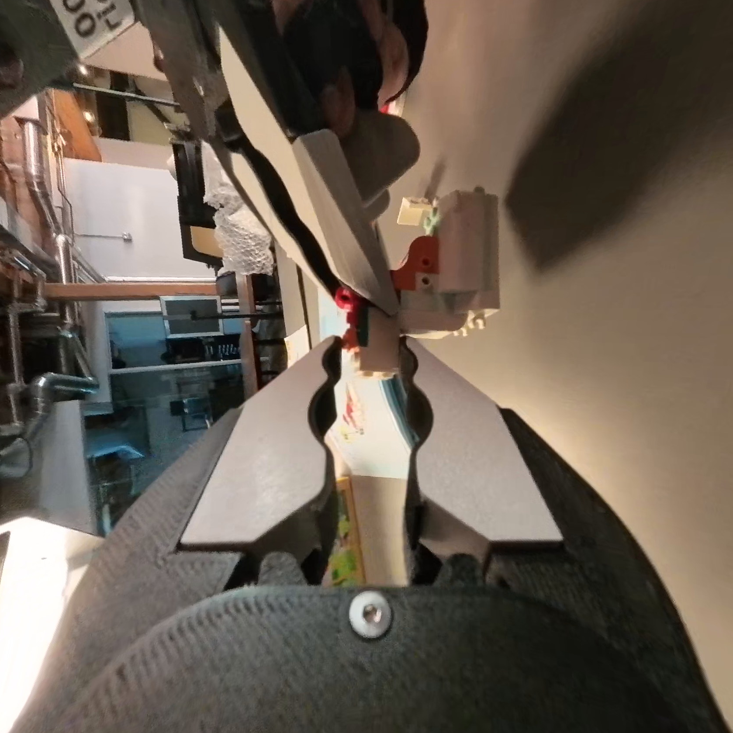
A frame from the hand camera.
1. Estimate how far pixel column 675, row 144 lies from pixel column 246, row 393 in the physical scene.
2.800m.
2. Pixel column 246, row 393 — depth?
2.704m.
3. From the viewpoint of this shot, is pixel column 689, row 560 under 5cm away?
No.
